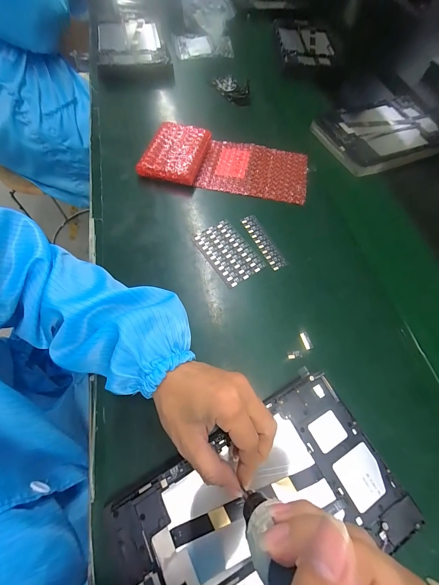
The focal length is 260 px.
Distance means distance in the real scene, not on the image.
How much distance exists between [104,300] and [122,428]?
0.138 m

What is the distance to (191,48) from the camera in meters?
0.628

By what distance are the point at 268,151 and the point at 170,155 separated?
179mm

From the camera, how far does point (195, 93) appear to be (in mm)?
571

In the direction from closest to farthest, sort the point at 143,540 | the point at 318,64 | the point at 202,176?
the point at 143,540, the point at 202,176, the point at 318,64

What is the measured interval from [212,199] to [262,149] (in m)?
0.148

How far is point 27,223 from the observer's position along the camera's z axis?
0.270 meters

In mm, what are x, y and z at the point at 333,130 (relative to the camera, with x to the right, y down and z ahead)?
(217, -312, 472)

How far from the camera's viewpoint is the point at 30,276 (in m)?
0.261

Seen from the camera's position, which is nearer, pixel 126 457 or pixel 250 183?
pixel 126 457

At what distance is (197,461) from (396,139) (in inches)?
24.23

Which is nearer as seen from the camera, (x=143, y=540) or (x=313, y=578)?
(x=313, y=578)

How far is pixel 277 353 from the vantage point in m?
0.312

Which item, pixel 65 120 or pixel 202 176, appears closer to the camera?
pixel 202 176

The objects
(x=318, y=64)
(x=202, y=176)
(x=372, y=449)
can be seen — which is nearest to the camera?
(x=372, y=449)

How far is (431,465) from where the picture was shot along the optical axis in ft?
0.882

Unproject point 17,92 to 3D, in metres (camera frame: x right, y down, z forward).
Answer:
(-0.450, -0.449, 0.550)

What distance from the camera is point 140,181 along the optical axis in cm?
42.4

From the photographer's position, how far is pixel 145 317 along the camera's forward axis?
24.2cm

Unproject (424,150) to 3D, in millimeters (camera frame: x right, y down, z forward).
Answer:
(385, -269, 467)

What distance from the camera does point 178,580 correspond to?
220 millimetres

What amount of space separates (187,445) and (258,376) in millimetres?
119

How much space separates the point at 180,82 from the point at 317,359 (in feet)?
2.195
